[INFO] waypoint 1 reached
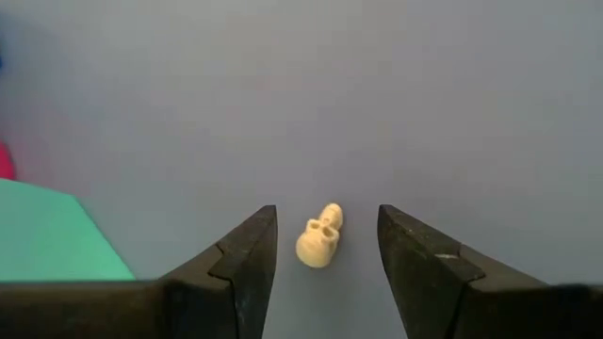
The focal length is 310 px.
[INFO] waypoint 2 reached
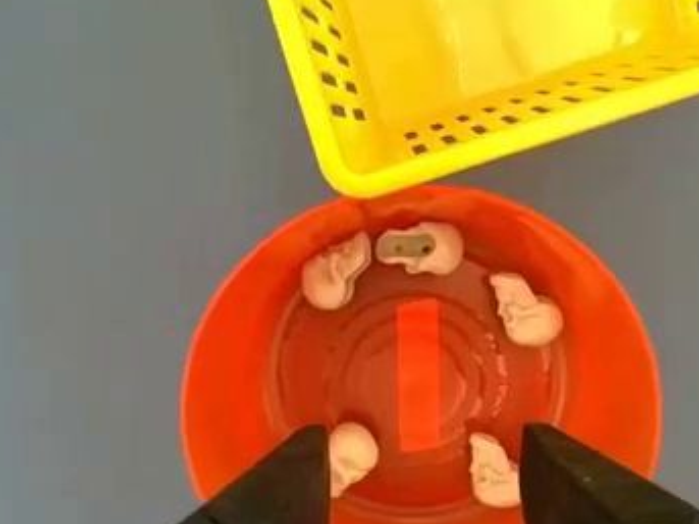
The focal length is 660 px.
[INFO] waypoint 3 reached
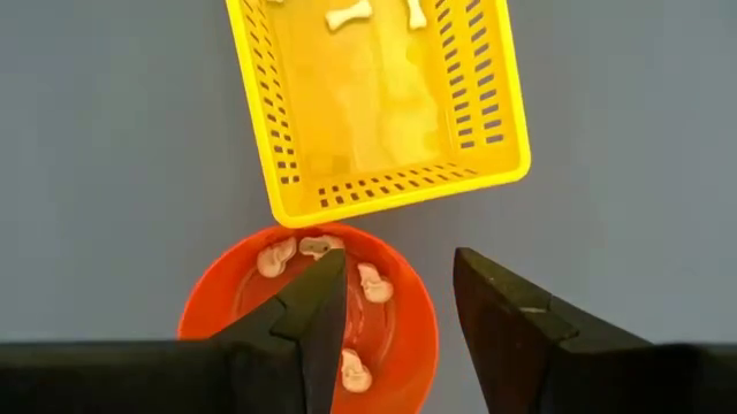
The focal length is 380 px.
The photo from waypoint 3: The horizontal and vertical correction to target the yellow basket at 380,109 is 0 centimeters to the left and 3 centimeters up.
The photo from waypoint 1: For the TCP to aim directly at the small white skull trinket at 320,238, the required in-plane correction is 0 centimeters to the left and 1 centimeter down.
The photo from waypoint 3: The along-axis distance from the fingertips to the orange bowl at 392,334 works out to 7 centimeters.
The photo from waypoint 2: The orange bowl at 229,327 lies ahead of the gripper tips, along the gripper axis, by 6 centimeters.
